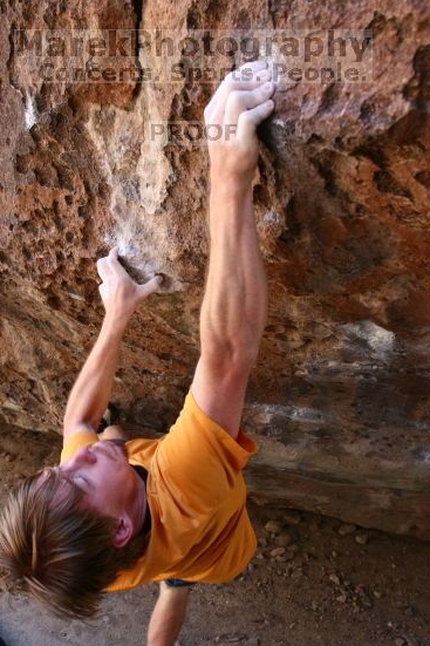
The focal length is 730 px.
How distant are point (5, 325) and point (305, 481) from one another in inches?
49.1

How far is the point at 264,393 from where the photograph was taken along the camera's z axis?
2.30 metres

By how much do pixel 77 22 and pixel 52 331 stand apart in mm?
1024

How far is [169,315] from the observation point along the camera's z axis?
206 centimetres

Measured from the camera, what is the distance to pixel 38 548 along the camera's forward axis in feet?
5.11

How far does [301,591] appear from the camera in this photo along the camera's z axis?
9.92 ft

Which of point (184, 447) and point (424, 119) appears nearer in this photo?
point (424, 119)

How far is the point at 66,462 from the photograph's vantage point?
5.57 ft

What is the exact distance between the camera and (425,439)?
2.30 meters

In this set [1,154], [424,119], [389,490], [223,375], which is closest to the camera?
[424,119]

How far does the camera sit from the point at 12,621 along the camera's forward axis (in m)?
3.04

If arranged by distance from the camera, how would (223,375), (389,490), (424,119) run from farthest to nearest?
(389,490)
(223,375)
(424,119)

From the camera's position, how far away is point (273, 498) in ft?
10.5

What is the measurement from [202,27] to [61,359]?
4.35 ft

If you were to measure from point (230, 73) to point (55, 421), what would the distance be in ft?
5.71

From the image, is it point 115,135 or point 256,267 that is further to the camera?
point 115,135

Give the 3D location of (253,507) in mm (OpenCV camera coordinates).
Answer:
(181, 859, 3386)

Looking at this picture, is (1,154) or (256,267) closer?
(256,267)

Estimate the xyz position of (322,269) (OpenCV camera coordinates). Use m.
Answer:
(0.25, -0.12, 1.70)

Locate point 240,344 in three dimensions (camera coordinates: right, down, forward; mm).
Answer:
(53, 44, 1512)

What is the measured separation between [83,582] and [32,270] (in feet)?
3.01

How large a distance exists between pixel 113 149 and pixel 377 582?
2143 millimetres

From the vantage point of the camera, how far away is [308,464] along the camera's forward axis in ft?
8.45
